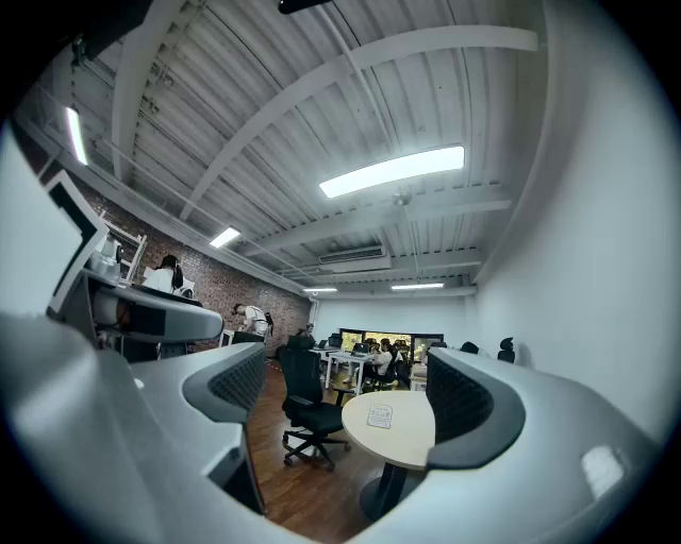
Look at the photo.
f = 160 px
Measure the straight-line distance from the spot at [380, 415] to the spot at pixel [472, 303].
Answer:
about 4.21 m
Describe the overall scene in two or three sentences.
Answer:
This is a wide fisheye view of an open office with a corrugated ceiling and bright rectangular lights. A swivel chair and a small round table stand in the foreground between parts of the gripper, while several people sit or stand around desks farther back. Windows at the far end show greenery outside.
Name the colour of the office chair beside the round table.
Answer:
Black
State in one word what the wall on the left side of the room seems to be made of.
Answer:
Brick
